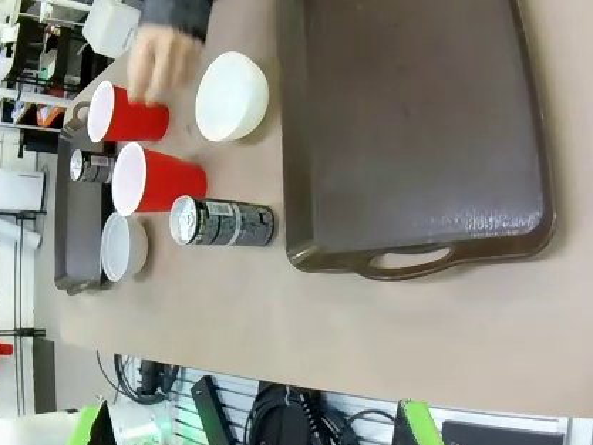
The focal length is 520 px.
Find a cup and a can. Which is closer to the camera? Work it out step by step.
Cup: at (150, 179), depth: about 64.0 cm
Can: at (201, 219), depth: about 52.7 cm
Comparison: 52.7 < 64.0
Closer: can
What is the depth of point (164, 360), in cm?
79.3
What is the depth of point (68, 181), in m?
1.156
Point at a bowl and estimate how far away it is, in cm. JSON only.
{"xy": [232, 97], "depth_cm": 59.6}
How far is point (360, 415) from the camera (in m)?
0.675
